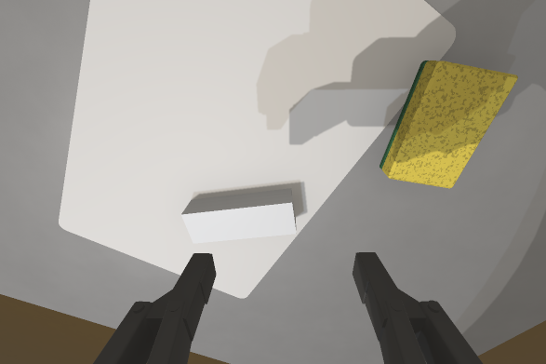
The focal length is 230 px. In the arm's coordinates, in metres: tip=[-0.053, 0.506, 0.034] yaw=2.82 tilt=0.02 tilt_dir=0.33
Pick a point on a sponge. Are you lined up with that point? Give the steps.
Sponge: at (444, 122)
Where the gripper would land: (284, 172)
Gap right in the image ≈ 0.122 m
Gap up in the image ≈ 0.053 m
Image right, in the arm's axes = (cos(yaw), sin(yaw)) = (cos(2.82), sin(2.82)) = (-0.949, 0.316)
Image up, in the arm's axes = (-sin(yaw), cos(yaw)) = (-0.316, -0.949)
Move = gap right · image right + gap up · image up = 0.122 · (-0.949, 0.316) + 0.053 · (-0.316, -0.949) = (-0.133, -0.012) m
Target = tip + move = (-0.053, 0.506) + (-0.133, -0.012) = (-0.186, 0.494) m
Length of the move = √((-0.133)² + (-0.012)²) = 0.134 m
Lined up (within 0.02 m)? 0.134 ≥ 0.02, so no
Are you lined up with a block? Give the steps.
Block: at (241, 216)
Where the gripper would land: (284, 172)
Gap right in the image ≈ -0.042 m
Gap up in the image ≈ -0.033 m
Image right, in the arm's axes = (cos(yaw), sin(yaw)) = (cos(2.82), sin(2.82)) = (-0.949, 0.316)
Image up, in the arm's axes = (-sin(yaw), cos(yaw)) = (-0.316, -0.949)
Move = gap right · image right + gap up · image up = -0.042 · (-0.949, 0.316) + (-0.033) · (-0.316, -0.949) = (0.050, 0.018) m
Target = tip + move = (-0.053, 0.506) + (0.050, 0.018) = (-0.003, 0.524) m
Length of the move = √(0.050² + 0.018²) = 0.053 m
Lined up (within 0.02 m)? 0.053 ≥ 0.02, so no
